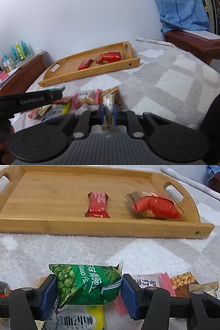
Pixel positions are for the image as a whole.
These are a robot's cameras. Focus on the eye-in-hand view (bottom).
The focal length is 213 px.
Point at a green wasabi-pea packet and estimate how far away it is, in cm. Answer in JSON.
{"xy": [86, 283], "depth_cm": 13.8}
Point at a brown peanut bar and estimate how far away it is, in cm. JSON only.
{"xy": [184, 280], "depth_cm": 23.0}
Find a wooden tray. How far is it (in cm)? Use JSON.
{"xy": [35, 226], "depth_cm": 27.9}
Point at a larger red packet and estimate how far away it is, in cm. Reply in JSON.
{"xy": [156, 206], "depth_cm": 31.7}
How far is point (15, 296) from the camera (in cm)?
9.2
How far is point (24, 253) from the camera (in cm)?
25.8
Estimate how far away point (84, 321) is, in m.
0.183
